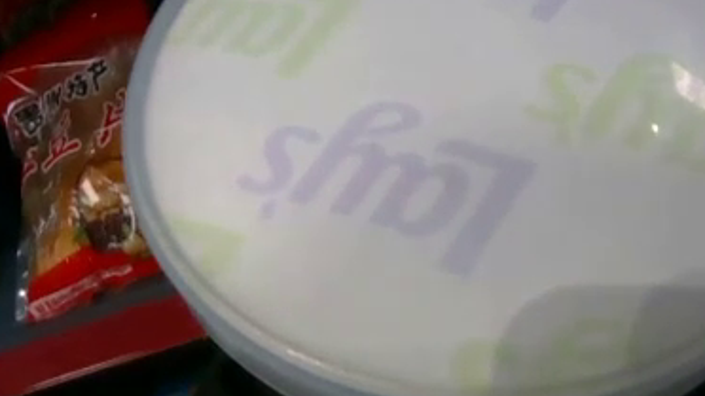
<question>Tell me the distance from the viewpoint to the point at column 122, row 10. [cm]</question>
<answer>57.4</answer>
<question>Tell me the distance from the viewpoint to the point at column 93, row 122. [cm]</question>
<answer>53.8</answer>
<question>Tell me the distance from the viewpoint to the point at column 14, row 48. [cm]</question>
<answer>60.0</answer>
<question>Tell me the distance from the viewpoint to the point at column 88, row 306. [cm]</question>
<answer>52.3</answer>
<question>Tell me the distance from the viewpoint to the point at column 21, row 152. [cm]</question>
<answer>59.3</answer>
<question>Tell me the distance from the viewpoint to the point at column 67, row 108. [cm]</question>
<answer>55.6</answer>
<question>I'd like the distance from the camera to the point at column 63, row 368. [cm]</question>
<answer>51.9</answer>
